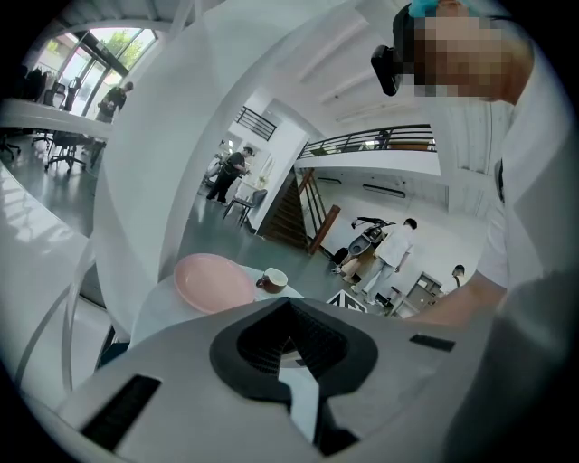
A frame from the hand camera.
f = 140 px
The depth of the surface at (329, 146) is 13 feet.
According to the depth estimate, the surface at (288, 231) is 10 feet from the camera.
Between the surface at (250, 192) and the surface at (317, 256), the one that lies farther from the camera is the surface at (317, 256).
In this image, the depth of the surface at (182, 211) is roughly 1 foot.
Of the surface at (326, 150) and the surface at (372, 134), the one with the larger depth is the surface at (326, 150).
